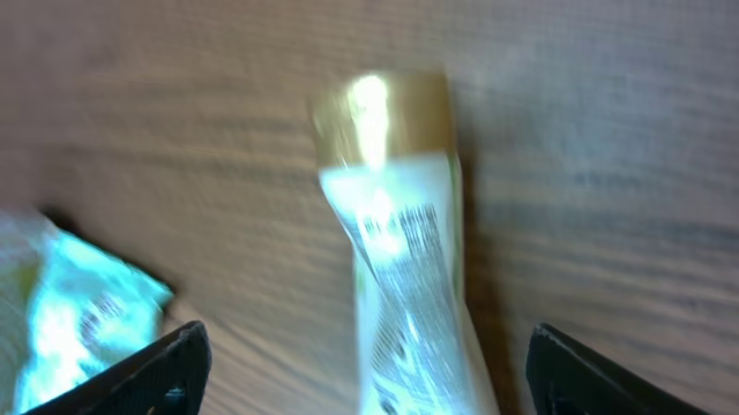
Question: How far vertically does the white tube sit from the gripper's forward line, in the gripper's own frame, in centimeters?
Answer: Around 3.2 centimeters up, I think.

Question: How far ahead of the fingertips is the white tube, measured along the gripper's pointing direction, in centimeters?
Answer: About 2.8 centimeters.

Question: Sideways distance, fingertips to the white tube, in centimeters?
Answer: About 0.7 centimeters to the right.

